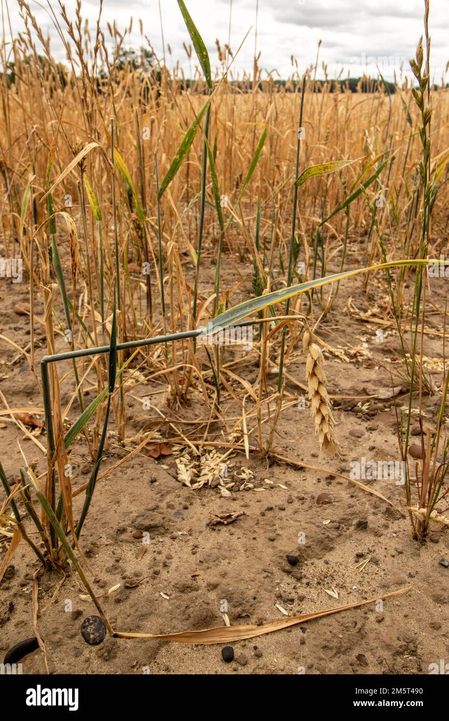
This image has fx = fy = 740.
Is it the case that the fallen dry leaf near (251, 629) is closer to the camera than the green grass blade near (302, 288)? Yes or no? No.
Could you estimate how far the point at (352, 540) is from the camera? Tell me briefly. From where the picture was taken, the point at (352, 540) is about 25.5 in away.
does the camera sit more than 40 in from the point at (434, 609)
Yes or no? No.
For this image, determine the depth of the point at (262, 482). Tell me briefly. The camera sees the point at (262, 482) at a depth of 28.6 in.
